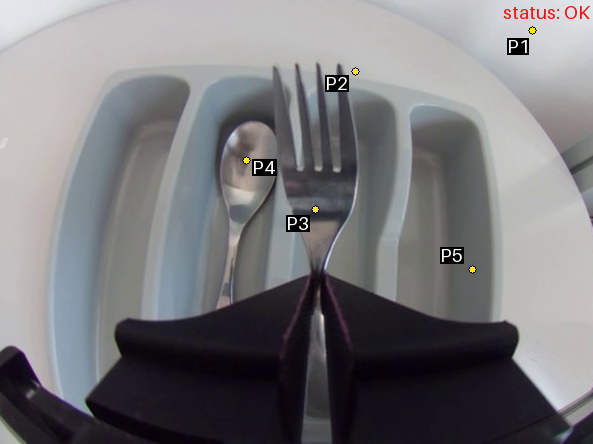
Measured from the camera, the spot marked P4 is 18 cm away.
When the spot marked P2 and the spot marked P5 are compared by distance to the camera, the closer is the spot marked P5.
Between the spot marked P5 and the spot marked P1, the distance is 42 cm.
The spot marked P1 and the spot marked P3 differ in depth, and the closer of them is the spot marked P3.
